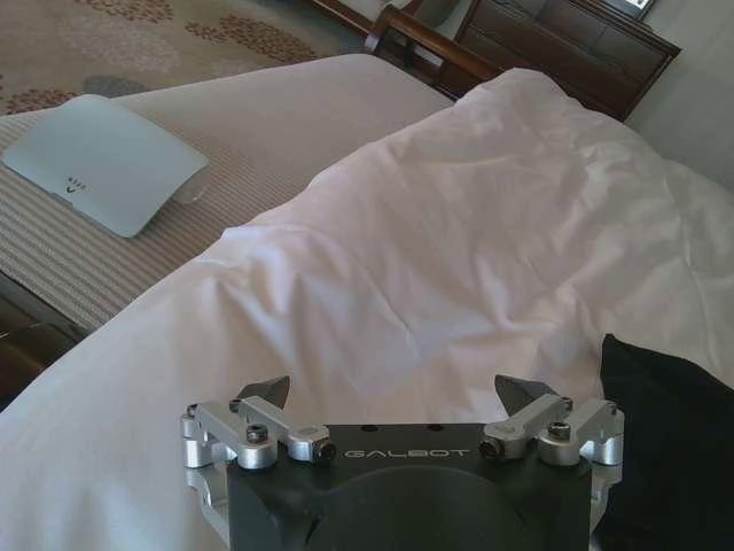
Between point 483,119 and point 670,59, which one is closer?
point 483,119

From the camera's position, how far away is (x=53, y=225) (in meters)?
0.503

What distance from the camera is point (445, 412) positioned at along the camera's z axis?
0.327 m

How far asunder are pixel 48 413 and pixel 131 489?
0.174 ft

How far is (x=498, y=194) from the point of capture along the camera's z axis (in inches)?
23.51

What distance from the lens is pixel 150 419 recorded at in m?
0.199

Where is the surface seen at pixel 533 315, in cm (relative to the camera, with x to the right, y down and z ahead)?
(16.3, 3.3, 44.5)

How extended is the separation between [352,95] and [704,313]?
3.016 ft

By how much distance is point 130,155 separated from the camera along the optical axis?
0.562 meters

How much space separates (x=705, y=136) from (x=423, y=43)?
237.3cm

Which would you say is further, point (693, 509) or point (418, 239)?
point (418, 239)

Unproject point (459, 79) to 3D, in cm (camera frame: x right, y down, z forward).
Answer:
(56.7, -125.2, 280.3)

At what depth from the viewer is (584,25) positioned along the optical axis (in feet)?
8.078

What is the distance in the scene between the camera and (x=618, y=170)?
94.3cm

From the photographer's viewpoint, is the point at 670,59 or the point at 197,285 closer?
the point at 197,285

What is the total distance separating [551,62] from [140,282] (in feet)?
9.142

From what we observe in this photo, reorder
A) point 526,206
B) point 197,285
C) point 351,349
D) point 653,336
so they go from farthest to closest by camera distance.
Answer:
1. point 526,206
2. point 653,336
3. point 351,349
4. point 197,285

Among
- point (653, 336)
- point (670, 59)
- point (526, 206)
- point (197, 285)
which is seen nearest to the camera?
point (197, 285)

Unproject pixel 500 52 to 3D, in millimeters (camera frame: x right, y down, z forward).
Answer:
(790, -1365, 2683)

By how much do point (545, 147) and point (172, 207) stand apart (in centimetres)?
67.5

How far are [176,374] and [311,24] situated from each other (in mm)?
3303

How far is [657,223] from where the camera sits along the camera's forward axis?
786 mm

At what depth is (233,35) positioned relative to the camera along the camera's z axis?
234.5cm
